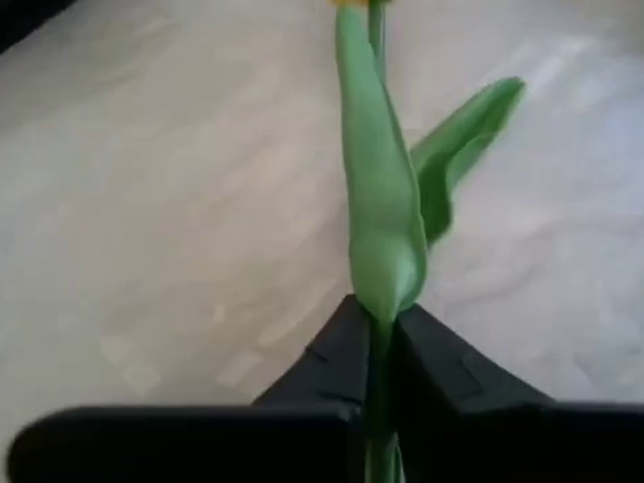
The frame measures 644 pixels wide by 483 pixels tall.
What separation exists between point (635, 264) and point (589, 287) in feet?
0.05

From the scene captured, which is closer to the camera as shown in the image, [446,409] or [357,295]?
[446,409]

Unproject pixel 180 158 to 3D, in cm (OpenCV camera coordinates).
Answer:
(-4.4, -2.6, 13.7)

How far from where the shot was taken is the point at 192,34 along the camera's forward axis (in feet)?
0.49

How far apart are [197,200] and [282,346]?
0.166 ft

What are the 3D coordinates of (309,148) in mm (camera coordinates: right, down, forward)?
(-4, -29, 134)

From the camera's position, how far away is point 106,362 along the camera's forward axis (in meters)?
0.12

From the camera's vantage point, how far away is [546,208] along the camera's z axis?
122mm

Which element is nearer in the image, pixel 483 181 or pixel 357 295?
pixel 357 295

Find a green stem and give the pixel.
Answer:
(381, 383)

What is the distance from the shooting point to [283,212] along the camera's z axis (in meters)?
0.13

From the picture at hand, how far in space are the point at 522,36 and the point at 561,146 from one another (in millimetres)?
39

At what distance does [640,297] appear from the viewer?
114 mm

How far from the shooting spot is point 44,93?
0.491 feet

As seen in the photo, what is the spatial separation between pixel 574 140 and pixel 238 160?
0.332ft

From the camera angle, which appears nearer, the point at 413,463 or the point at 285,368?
the point at 413,463

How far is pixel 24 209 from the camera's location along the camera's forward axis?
13.8cm

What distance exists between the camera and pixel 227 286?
0.12 metres
